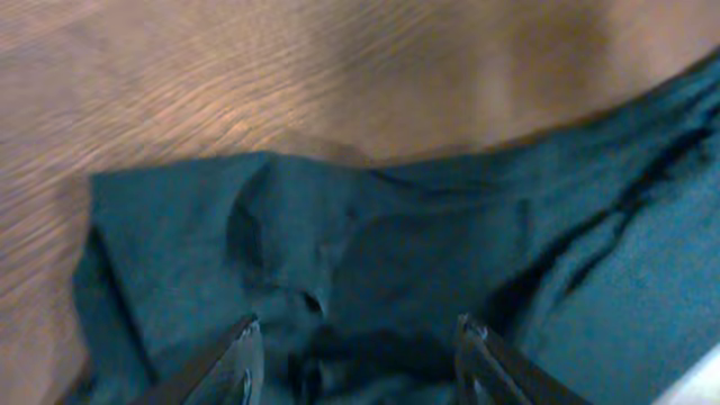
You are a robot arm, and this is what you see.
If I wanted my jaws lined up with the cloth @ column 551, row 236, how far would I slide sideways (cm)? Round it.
13 centimetres right.

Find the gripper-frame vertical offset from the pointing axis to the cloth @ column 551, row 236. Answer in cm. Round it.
6 centimetres down.

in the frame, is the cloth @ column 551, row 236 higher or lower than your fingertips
Higher.

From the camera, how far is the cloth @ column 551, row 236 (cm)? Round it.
Roughly 24 centimetres.

